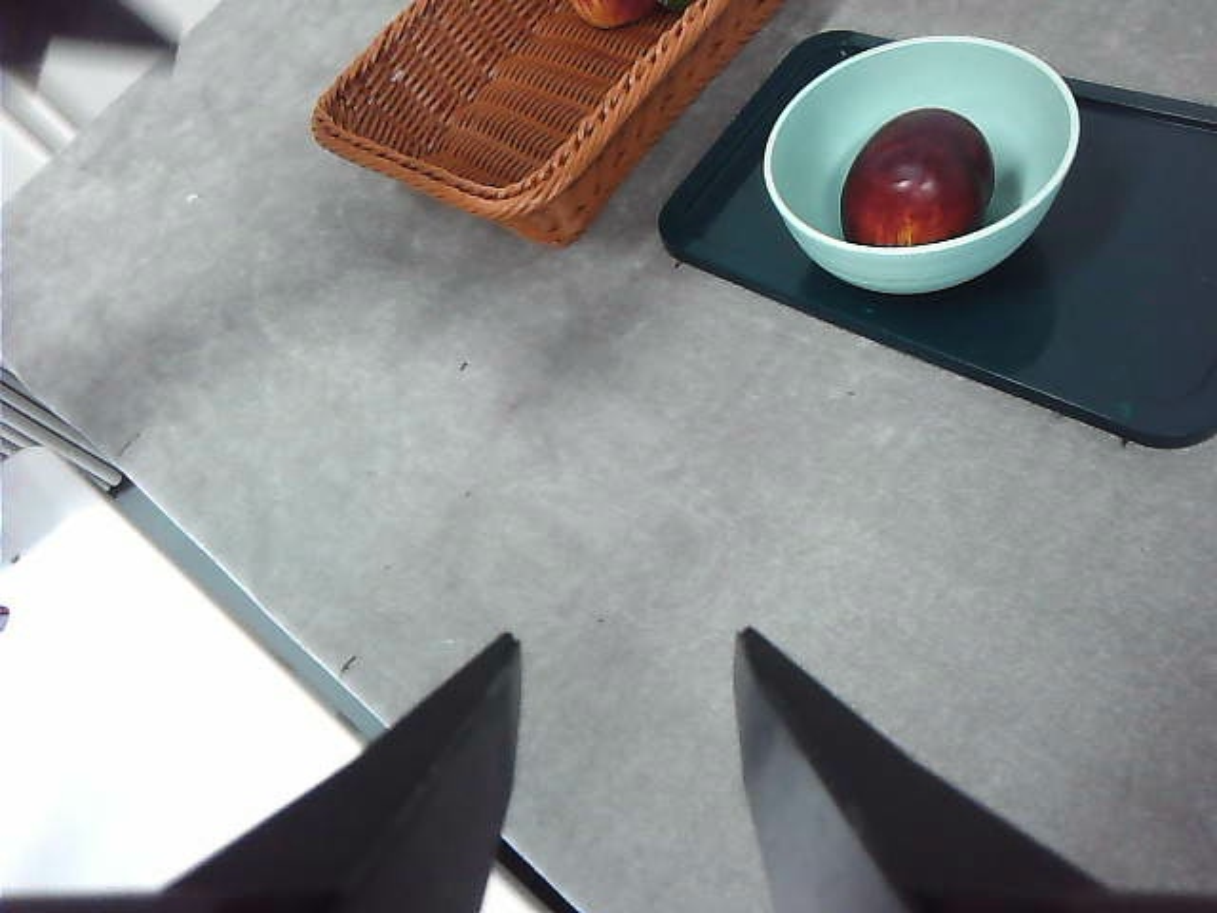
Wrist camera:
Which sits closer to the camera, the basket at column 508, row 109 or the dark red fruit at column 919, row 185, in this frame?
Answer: the dark red fruit
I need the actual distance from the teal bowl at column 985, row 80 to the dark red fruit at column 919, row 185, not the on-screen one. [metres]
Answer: 0.072 m
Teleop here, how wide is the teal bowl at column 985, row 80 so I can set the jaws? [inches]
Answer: 4.6 in
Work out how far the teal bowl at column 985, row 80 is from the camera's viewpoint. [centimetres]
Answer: 36.9 cm
